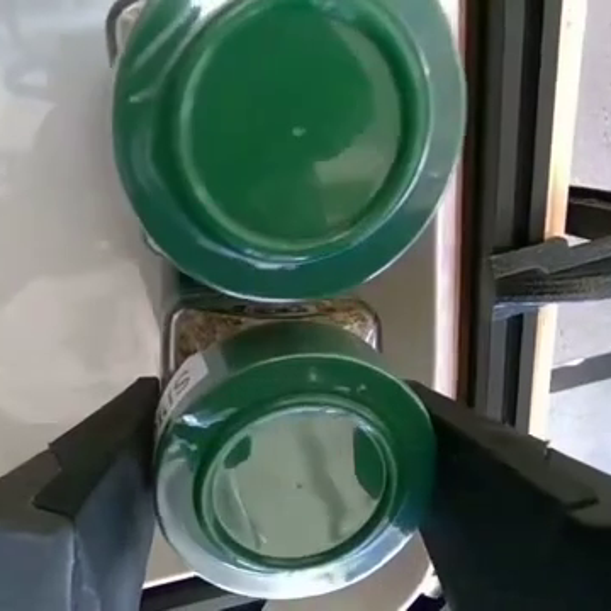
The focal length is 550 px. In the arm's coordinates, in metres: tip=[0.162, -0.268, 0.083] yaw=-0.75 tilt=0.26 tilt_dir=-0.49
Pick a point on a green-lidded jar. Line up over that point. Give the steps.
Green-lidded jar: at (292, 462)
Where the gripper would land: (283, 402)
Error right in the image ≈ -0.008 m
Error up in the image ≈ 0.004 m
Image right, in the arm's axes = (cos(yaw), sin(yaw)) = (cos(-0.75), sin(-0.75)) = (0.732, -0.682)
Image up, in the arm's axes = (-sin(yaw), cos(yaw)) = (0.682, 0.732)
Move = error right · image right + error up · image up = -0.008 · (0.732, -0.682) + 0.004 · (0.682, 0.732) = (-0.003, 0.008) m
New position = tip + move = (0.162, -0.268) + (-0.003, 0.008) = (0.159, -0.260) m
Length of the move = √((-0.003)² + 0.008²) = 0.009 m
Lined up already (within 0.02 m)? 0.009 < 0.02, so yes
